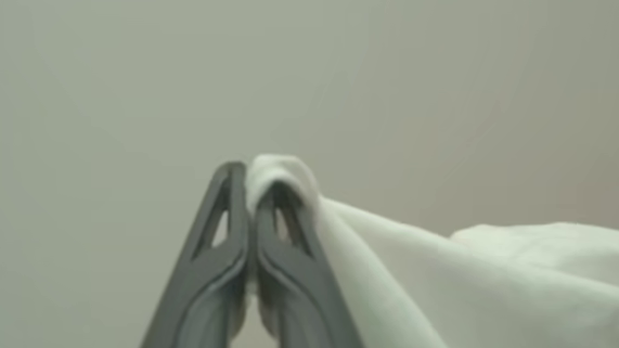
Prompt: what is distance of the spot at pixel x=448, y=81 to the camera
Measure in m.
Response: I'd say 0.315 meters.

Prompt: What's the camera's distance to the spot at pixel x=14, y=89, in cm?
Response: I'd say 31.3 centimeters.

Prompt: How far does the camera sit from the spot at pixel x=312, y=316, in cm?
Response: 7.5 centimeters from the camera.

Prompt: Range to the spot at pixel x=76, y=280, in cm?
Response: 32.1 centimeters.

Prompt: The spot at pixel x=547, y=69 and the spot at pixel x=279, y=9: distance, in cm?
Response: approx 15.8 centimeters

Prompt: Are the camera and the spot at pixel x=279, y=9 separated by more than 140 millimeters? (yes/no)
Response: yes

